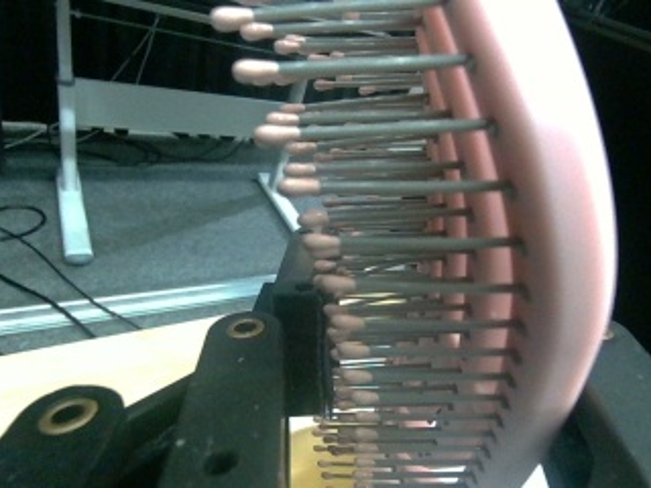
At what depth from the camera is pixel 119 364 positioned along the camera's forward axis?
0.37 meters

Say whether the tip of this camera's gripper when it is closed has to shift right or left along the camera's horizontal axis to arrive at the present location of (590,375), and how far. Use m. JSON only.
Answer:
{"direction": "right", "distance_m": 0.023}

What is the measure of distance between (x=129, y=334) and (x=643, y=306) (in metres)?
1.15

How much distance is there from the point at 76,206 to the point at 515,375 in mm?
1595

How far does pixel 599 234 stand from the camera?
49mm

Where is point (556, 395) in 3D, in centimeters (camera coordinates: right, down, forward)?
(3.2, 2.1, 6.0)

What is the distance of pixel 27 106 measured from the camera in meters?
1.55

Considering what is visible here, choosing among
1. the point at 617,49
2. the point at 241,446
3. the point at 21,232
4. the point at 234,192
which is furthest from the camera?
the point at 234,192

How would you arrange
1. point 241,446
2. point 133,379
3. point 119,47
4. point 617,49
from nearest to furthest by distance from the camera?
1. point 241,446
2. point 133,379
3. point 617,49
4. point 119,47

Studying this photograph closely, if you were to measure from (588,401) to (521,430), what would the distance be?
0.037ft

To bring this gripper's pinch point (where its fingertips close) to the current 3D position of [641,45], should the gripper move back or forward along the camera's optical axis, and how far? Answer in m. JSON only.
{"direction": "forward", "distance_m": 0.907}

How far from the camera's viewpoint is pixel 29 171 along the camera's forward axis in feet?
5.13

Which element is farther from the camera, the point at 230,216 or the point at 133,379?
the point at 230,216

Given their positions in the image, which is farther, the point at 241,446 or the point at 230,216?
the point at 230,216

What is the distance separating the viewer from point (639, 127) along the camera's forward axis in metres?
1.04

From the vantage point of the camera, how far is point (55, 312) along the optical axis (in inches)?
44.73

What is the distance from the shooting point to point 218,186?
5.972ft

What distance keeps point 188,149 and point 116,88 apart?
1.940 feet

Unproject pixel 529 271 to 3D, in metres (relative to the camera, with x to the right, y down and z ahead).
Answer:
(0.025, 0.003, 0.053)

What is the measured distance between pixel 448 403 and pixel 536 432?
0.044 ft

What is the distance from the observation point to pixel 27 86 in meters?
1.50

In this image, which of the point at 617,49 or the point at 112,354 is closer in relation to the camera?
the point at 112,354

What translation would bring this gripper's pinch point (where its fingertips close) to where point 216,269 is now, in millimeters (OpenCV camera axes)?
(-356, 72, 1299)

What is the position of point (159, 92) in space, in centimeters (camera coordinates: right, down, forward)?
(-54.1, -49.7, 147.9)

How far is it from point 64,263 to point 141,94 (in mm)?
586

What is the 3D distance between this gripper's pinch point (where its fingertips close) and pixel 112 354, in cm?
34.2

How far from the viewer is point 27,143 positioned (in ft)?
5.45
